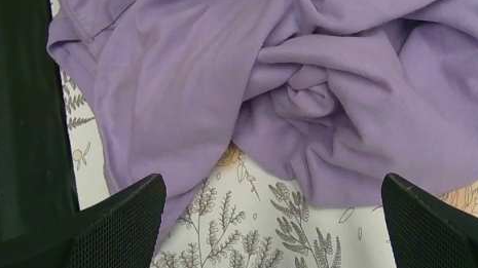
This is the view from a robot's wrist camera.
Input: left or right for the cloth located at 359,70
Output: Right for the cloth located at 359,70.
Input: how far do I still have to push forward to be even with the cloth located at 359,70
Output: Looks like 7.2 centimeters.
